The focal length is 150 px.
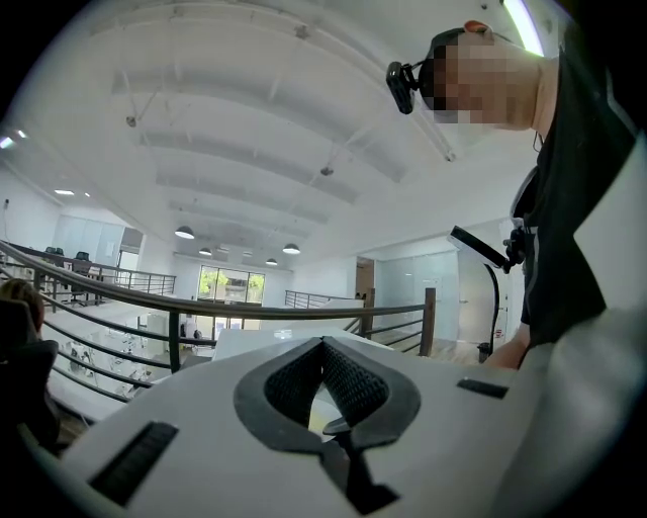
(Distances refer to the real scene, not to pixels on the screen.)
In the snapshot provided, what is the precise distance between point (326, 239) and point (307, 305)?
107.55 inches

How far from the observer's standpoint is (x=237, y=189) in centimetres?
413.0

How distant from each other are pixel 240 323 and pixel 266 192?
23.032ft

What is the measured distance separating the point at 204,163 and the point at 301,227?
3.964 m

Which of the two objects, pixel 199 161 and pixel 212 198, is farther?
pixel 212 198

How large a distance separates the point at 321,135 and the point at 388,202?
7.155 ft

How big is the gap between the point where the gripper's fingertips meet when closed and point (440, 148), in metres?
3.401

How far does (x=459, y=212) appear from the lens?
7.072ft

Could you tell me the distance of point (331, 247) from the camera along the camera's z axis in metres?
5.063

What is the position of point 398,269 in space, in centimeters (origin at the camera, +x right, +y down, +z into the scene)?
(274.9, 36.3, 529.9)

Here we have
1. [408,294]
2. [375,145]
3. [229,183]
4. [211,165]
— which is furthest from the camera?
[408,294]

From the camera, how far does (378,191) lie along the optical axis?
376.3 cm

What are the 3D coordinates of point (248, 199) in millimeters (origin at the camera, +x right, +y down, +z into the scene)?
(-2383, -1884, 4323)

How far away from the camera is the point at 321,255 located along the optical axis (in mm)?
5417

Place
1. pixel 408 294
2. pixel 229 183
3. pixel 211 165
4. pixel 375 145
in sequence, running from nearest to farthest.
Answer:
1. pixel 375 145
2. pixel 211 165
3. pixel 229 183
4. pixel 408 294

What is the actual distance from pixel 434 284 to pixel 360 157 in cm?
417.7

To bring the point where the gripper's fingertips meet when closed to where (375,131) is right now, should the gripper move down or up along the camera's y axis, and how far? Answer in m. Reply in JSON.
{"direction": "up", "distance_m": 2.375}

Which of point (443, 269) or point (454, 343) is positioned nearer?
point (454, 343)

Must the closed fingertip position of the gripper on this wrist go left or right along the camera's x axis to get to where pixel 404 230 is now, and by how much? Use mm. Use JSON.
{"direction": "right", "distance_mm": 1724}

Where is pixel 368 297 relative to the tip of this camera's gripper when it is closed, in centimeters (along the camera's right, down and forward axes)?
(117.7, 97.1, 383.0)

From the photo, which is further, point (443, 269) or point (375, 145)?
point (443, 269)

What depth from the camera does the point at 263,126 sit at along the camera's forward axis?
2253mm

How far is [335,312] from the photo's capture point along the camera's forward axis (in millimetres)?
1289

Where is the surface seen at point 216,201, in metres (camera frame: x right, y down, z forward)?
(-3.618, -1.958, 4.354)

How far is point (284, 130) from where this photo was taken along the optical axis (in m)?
2.358

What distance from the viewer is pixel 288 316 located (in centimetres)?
115.0

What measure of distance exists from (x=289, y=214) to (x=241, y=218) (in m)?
1.892
